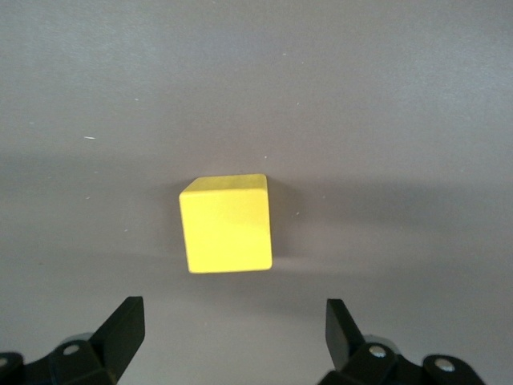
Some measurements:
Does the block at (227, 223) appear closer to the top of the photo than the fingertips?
Yes.

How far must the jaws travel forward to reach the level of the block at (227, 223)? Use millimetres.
Around 15 mm forward.

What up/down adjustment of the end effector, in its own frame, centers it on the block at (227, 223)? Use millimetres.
It's 42 mm up.

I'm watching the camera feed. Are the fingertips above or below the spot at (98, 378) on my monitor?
In the image, the fingertips are above the spot at (98, 378).

